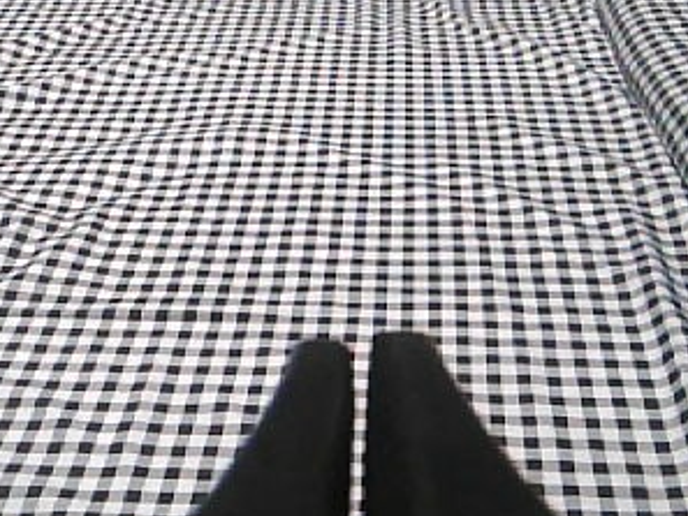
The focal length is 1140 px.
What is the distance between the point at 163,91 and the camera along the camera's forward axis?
4.036 ft

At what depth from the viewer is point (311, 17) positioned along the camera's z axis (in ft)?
4.586

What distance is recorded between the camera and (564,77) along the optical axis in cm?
121.9

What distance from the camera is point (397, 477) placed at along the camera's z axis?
0.092 m

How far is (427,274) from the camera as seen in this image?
3.047ft

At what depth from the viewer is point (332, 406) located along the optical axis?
10.2 centimetres

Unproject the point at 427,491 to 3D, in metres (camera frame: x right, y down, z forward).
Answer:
(0.006, 0.017, 0.087)

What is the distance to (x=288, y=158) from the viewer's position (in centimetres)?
109.8

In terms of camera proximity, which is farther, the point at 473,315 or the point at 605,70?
the point at 605,70

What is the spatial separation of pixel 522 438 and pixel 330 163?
1.312ft

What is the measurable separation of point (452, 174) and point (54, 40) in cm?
57.0

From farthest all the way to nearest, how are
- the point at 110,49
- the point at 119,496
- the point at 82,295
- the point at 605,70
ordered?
the point at 110,49, the point at 605,70, the point at 82,295, the point at 119,496

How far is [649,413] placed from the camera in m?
0.780

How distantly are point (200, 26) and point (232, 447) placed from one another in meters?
0.739

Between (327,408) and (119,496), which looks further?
(119,496)

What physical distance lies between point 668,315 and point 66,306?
45.9 cm

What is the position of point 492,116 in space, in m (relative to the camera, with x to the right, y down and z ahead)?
(0.150, -0.143, 1.150)

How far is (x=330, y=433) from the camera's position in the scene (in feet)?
0.318

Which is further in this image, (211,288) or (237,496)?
(211,288)

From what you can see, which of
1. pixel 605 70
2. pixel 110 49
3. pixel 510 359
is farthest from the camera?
pixel 110 49

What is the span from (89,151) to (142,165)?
0.065m

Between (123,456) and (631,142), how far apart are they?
0.580m

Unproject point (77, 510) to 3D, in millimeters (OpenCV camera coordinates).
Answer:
(-164, 154, 733)
